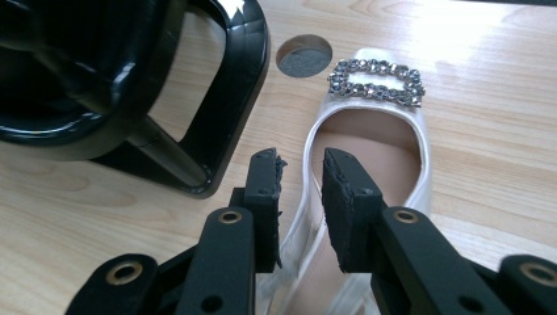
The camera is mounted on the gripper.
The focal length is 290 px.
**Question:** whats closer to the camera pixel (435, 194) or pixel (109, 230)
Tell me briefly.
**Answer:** That's pixel (435, 194).

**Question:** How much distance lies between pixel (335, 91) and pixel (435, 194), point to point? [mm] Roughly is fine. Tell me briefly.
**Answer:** About 92 millimeters, straight-line.

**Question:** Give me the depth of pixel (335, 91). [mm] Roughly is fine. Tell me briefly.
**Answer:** The depth is 173 millimeters.

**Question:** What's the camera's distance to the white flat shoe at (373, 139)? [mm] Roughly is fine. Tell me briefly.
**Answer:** I'd say 187 millimeters.

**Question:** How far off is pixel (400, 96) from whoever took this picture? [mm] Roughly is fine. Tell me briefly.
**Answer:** Its depth is about 161 millimeters.

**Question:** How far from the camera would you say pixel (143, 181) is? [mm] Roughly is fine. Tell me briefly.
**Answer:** Pixel (143, 181) sits about 225 millimeters away.

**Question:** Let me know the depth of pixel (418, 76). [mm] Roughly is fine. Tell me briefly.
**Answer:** 167 millimeters, roughly.

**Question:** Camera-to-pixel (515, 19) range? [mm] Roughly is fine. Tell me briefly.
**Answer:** Estimated at 226 millimeters.

